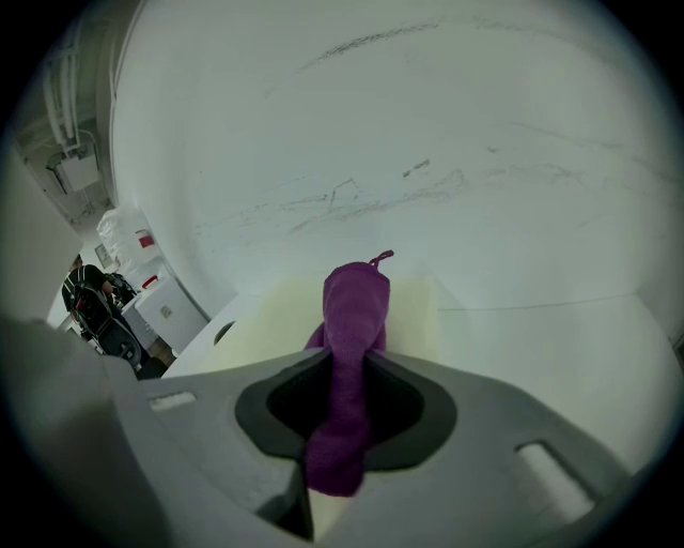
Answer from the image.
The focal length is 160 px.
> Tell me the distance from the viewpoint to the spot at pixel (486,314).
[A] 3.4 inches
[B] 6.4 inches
[B] 6.4 inches
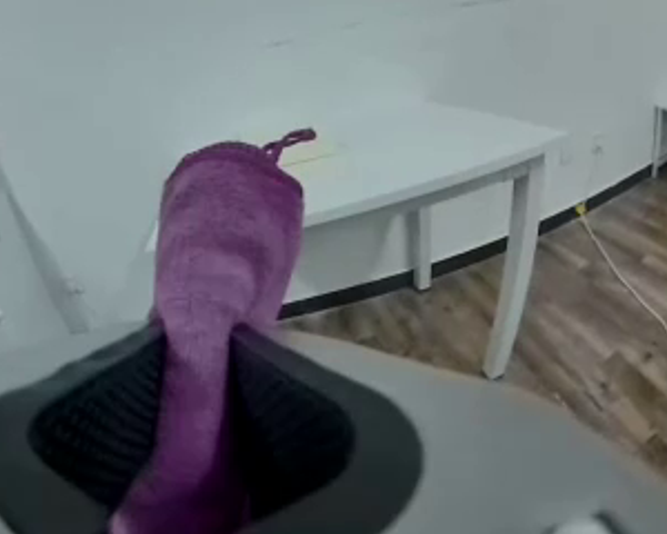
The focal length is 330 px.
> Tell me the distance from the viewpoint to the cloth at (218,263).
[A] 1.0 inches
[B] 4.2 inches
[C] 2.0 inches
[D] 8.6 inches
[B] 4.2 inches
